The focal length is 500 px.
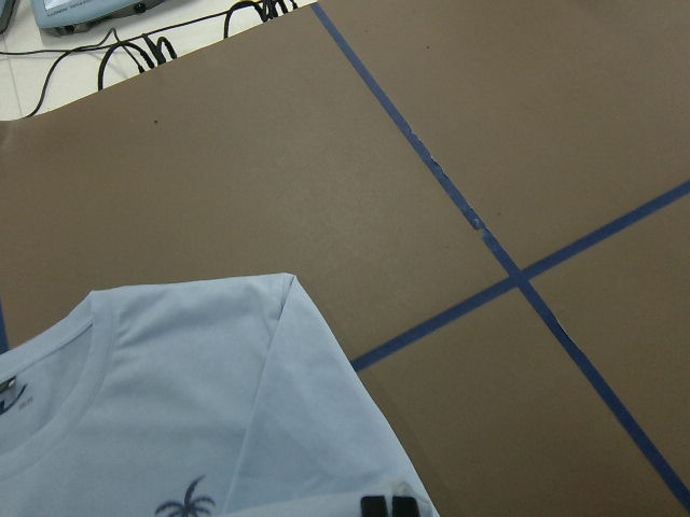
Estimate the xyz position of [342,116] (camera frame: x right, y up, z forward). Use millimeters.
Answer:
(-4, 139, 496)

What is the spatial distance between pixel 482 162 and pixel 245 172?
0.221 meters

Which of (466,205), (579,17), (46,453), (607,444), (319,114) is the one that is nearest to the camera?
(607,444)

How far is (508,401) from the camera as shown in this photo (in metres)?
0.355

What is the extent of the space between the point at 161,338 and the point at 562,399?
1.003 feet

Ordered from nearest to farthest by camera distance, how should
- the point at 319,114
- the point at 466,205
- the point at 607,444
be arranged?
the point at 607,444, the point at 466,205, the point at 319,114

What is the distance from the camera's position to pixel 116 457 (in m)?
0.357

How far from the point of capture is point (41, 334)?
1.348 ft

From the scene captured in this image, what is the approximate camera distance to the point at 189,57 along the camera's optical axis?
556 mm

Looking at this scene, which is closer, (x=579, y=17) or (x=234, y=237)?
(x=234, y=237)

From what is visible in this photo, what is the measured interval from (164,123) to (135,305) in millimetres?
204

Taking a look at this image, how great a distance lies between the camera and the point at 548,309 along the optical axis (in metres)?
0.384

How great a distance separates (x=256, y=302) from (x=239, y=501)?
5.75 inches

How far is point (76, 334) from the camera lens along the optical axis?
16.02 inches

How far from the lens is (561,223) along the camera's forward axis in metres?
0.417

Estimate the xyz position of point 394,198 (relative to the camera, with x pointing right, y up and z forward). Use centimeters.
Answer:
(4.3, 5.2, 44.5)

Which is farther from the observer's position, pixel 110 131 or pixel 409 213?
pixel 110 131

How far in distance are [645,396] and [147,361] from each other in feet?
1.206

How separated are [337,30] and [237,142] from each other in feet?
0.595

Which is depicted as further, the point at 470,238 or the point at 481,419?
the point at 470,238

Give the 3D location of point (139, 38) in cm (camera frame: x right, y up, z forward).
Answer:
(-30.5, 32.4, 73.5)

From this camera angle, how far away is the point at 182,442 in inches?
14.12

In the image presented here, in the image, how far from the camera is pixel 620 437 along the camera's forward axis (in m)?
0.337
